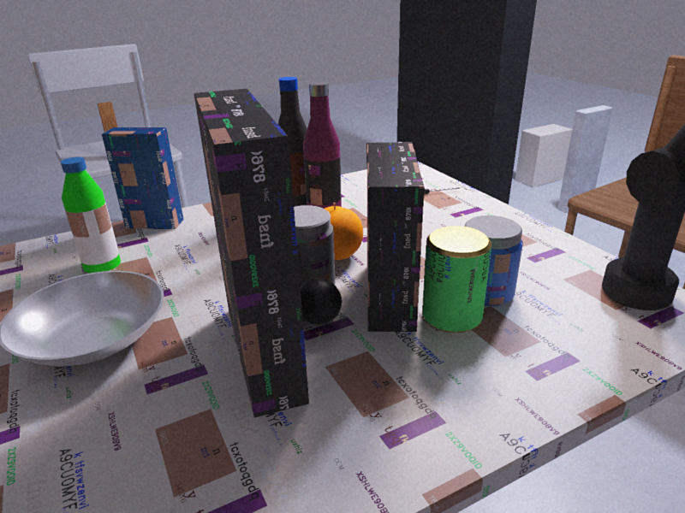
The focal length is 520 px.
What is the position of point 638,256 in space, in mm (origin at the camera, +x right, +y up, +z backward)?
(365, 1, -646)

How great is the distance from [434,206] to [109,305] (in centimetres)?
56.7

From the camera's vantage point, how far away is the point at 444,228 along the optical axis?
0.626 metres

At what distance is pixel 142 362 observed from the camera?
0.594 meters

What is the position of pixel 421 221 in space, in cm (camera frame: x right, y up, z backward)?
(8.4, 3.8, -55.9)

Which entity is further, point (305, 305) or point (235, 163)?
point (305, 305)

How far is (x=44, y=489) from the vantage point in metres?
0.451

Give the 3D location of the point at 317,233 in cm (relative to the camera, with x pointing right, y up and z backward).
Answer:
(-3.2, 2.8, -65.5)

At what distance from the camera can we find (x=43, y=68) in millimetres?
2123

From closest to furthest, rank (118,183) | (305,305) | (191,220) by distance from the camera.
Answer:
(305,305) < (118,183) < (191,220)

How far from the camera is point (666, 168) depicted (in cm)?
57.7

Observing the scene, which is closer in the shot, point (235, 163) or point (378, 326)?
point (235, 163)

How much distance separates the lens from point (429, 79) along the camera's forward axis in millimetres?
2798

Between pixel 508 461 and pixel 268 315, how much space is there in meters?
0.249

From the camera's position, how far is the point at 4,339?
0.578 metres

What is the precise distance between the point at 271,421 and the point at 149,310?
0.791 ft

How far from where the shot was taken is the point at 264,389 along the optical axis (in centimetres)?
50.3

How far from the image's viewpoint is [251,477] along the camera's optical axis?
457 mm

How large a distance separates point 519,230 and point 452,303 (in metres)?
0.131

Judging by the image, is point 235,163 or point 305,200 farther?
point 305,200

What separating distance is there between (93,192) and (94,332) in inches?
8.14

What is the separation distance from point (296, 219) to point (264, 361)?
0.229m

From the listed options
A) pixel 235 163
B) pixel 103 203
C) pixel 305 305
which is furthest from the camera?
pixel 103 203
